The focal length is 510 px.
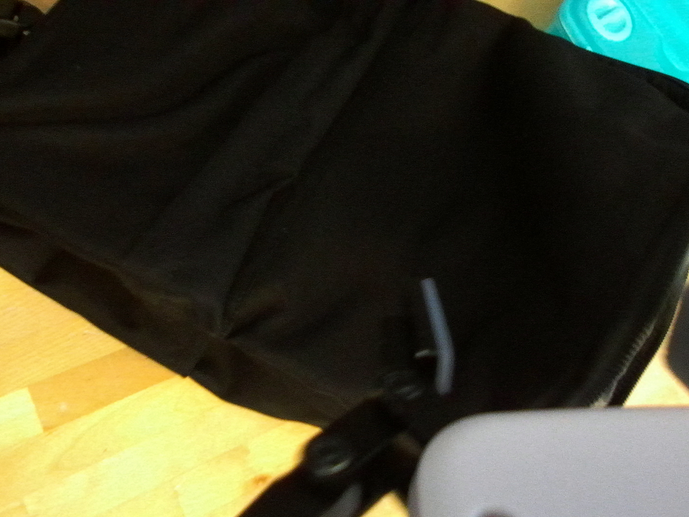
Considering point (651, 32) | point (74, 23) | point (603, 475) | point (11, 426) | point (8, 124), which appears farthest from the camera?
point (651, 32)

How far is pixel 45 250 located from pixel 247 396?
0.459ft

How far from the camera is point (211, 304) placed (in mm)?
226

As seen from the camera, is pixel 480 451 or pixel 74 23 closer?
pixel 480 451

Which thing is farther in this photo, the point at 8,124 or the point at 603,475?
the point at 8,124

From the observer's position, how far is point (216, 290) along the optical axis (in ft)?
0.743

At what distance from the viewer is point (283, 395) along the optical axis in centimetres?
30.4

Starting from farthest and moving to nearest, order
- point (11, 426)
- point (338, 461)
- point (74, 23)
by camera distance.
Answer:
point (11, 426) → point (74, 23) → point (338, 461)

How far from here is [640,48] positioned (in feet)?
1.338

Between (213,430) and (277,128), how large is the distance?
18.8 cm

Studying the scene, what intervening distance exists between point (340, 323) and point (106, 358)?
0.159 meters

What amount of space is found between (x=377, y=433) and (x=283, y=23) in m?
0.240

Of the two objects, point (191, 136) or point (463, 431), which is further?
point (191, 136)

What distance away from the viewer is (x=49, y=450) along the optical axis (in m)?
0.288

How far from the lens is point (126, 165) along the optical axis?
0.240 meters

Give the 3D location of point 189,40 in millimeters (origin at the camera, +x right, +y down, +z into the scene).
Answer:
(-79, -111, 261)

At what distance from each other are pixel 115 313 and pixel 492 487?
0.271m

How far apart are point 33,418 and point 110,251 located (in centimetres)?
13.5

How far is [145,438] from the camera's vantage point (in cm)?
30.2

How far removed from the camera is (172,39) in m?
0.261

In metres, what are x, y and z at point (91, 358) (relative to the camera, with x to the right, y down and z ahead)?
(-0.152, 0.061, 0.304)

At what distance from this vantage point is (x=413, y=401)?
0.103m

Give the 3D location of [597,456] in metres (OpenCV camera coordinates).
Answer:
(0.037, 0.029, 0.072)
